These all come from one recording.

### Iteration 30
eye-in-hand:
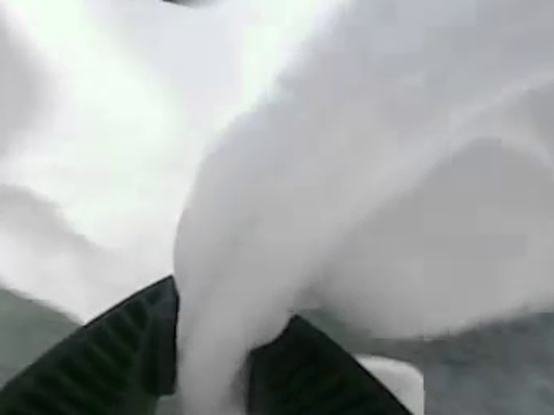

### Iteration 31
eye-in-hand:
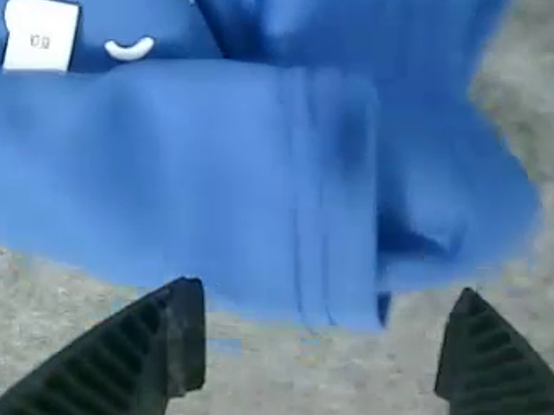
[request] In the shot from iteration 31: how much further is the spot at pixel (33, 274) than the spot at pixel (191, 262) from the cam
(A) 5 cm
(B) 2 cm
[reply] (A) 5 cm
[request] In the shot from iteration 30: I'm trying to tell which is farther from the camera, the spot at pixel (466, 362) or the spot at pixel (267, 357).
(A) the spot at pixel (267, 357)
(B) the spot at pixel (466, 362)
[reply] (B) the spot at pixel (466, 362)
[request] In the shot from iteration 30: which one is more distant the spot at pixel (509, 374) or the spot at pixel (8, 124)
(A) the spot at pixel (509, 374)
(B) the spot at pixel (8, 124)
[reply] (A) the spot at pixel (509, 374)
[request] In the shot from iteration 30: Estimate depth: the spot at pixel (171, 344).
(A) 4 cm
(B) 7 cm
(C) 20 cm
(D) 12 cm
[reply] (D) 12 cm
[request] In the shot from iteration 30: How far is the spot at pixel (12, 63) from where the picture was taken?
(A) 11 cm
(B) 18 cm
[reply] (B) 18 cm
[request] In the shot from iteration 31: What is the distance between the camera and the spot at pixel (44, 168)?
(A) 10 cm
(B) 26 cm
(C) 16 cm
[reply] (C) 16 cm
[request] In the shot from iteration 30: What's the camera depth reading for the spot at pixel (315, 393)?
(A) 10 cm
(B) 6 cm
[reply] (A) 10 cm
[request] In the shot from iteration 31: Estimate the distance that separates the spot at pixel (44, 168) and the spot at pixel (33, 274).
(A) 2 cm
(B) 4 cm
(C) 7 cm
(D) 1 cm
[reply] (C) 7 cm
